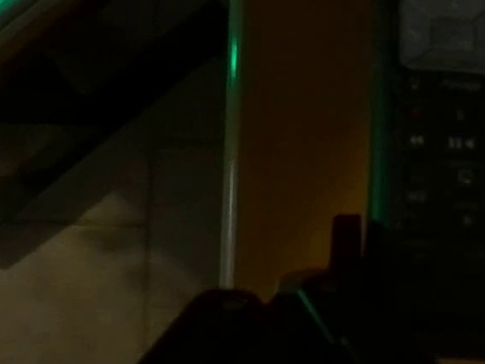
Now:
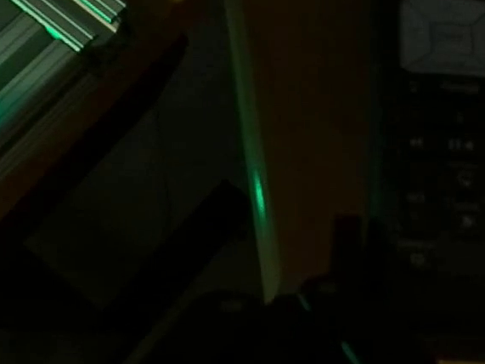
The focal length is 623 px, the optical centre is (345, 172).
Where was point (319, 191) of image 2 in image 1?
[276, 123]
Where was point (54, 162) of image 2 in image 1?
[68, 12]
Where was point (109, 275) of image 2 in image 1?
[92, 64]
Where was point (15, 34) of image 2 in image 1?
out of view
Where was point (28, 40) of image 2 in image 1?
out of view
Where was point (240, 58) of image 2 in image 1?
[236, 0]
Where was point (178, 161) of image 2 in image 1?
out of view
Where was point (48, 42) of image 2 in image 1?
out of view
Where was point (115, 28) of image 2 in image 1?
out of view
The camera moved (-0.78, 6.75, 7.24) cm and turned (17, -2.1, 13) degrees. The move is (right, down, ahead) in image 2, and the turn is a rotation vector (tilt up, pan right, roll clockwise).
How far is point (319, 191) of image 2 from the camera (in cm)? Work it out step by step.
Match in image 1: (276, 123)
Lens distortion: small
Corrected for the turn = (276, 123) rotated by (-17, 2.1, -13) degrees = (309, 323)
Disparity in y = 323 - 191 = 132 px
Pixels from centre = 323 - 172 = 151 px
Depth = (focal length * move down - pixels from centre * move ahead) / disparity = (623 * 6.75 - 151 * 7.24) / 132 = (4205.25 - 1093.24) / 132 = 3112.01 / 132 = 23.6 cm
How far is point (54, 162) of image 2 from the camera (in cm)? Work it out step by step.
Match in image 1: (68, 12)
Lens distortion: small
Corrected for the turn = (68, 12) rotated by (-17, 2.1, -13) degrees = (92, 261)
Disparity in y = 261 - 162 = 99 px
Pixels from centre = 261 - 172 = 89 px
Depth = (focal length * move down - pixels from centre * move ahead) / disparity = (623 * 6.75 - 89 * 7.24) / 99 = (4205.25 - 644.36) / 99 = 3560.89 / 99 = 36.0 cm
